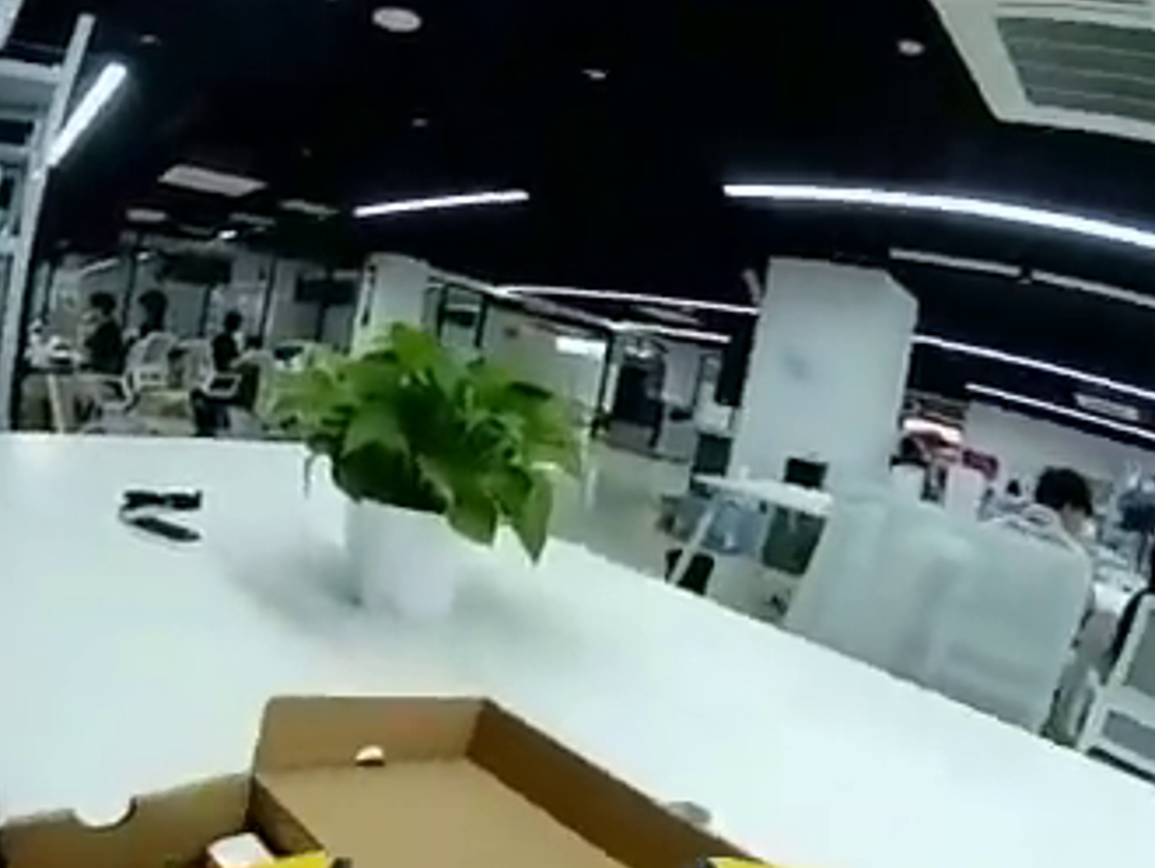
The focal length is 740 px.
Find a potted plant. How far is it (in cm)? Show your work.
Position in the image: (442, 449)
Endpoints: (350, 500), (557, 405)
Size in pixels = sqrt((557 - 350)**2 + (500 - 405)**2) = 228 px
Physical size ~ 25.4 cm
Depth = focal length * physical size / size in pixels = 740 * 25.4 / 228 = 82.4 cm
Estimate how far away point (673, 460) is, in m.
5.316
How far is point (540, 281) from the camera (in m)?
5.221
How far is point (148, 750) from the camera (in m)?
0.470
